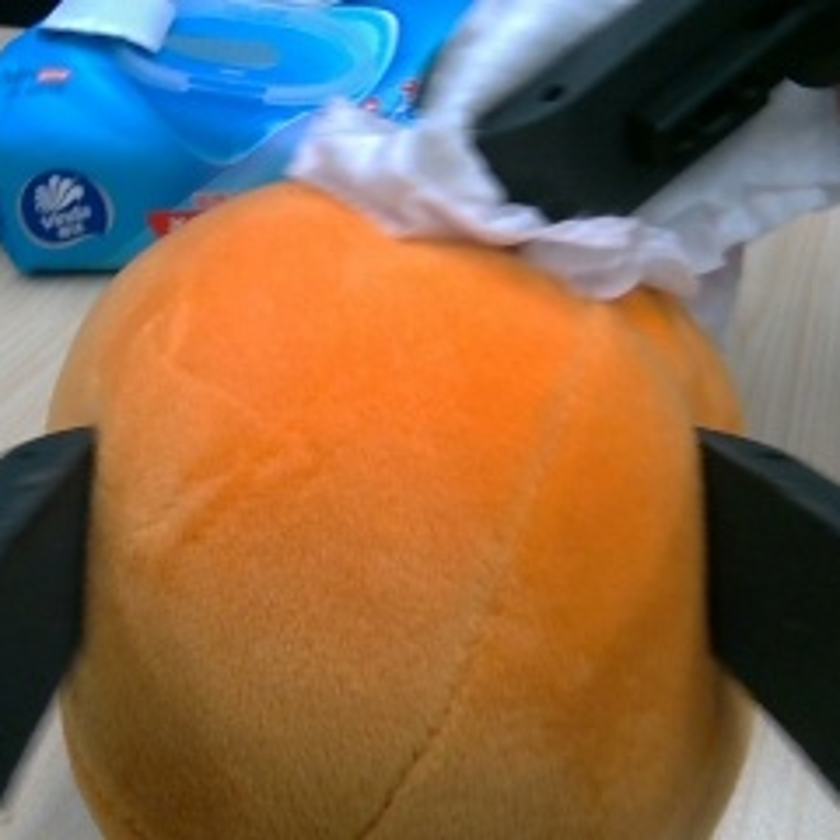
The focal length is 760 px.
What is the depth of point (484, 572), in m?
0.072
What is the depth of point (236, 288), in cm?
8.6
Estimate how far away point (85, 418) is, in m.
0.093
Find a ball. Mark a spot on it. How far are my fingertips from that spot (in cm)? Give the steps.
Where the fingertips would meet: pixel (383, 470), depth ≈ 11.4 cm
Ball: pixel (383, 526), depth ≈ 7.3 cm
Forward = object depth − fingertip depth = 7.3 − 11.4 = -4.1 cm
Right of the fingertips ≈ -0.3 cm
Down from the fingertips ≈ 0.3 cm
Distance = √(forward² + right² + down²) = √((-4.1)² + (-0.3)² + 0.3²) = 4.1 cm
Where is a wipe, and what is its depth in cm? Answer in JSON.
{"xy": [453, 187], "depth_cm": 9.6}
